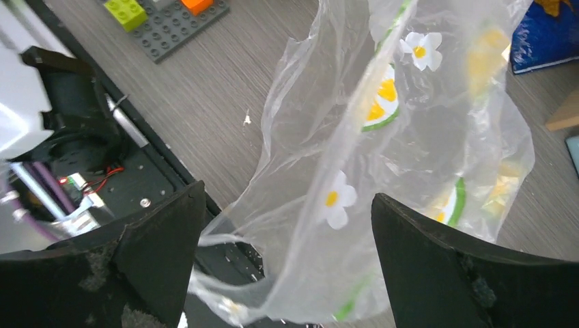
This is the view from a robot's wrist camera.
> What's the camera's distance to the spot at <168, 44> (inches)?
About 14.8 in.
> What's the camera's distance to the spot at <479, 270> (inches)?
About 2.5 in.
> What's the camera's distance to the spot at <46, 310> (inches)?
About 2.3 in.
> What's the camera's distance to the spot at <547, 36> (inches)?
About 18.8 in.
